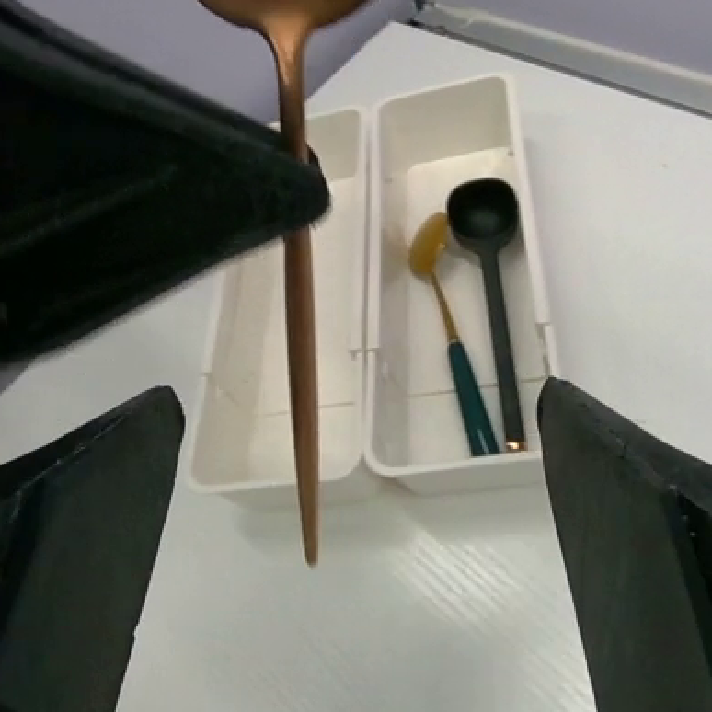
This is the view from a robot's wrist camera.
Q: With a dark bar growing down from the image's top, would the black spoon at pixel column 481, row 208 stay uncovered longer than the teal handle at pixel column 481, row 435?
A: No.
Q: Suppose the photo fades out column by column, beginning on the right. Is the black spoon at pixel column 481, row 208 gone before the middle of the picture?
A: Yes.
